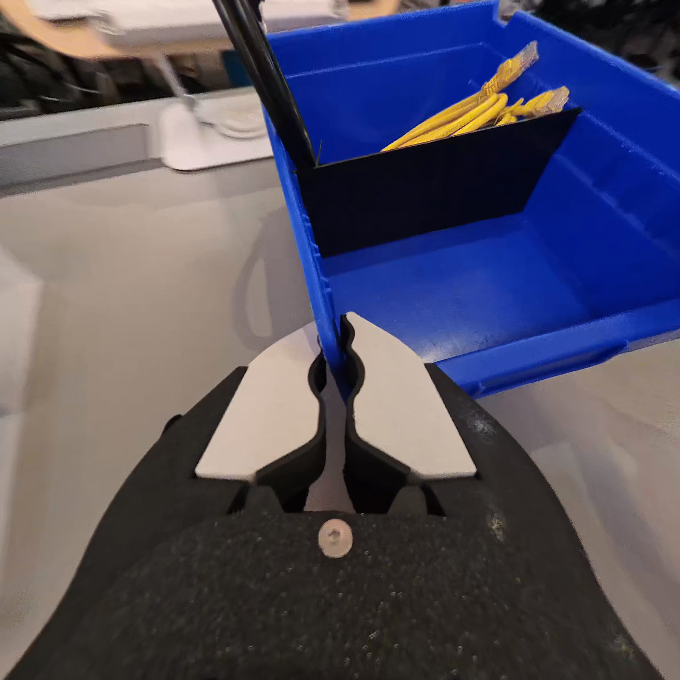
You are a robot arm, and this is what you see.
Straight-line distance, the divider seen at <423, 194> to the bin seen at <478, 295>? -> 9cm
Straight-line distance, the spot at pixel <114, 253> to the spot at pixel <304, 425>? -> 33cm
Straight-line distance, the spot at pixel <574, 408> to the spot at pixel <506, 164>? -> 19cm
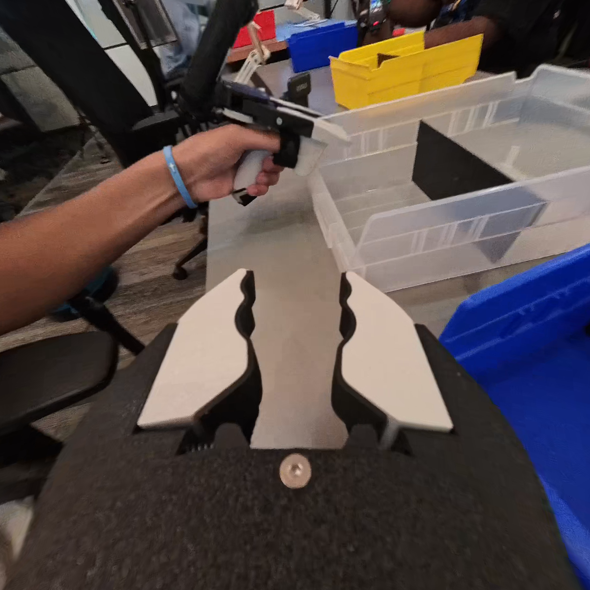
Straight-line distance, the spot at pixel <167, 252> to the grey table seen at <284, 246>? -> 145cm
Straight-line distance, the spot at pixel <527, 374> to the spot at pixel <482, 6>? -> 107cm
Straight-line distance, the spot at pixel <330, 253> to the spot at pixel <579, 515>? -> 26cm
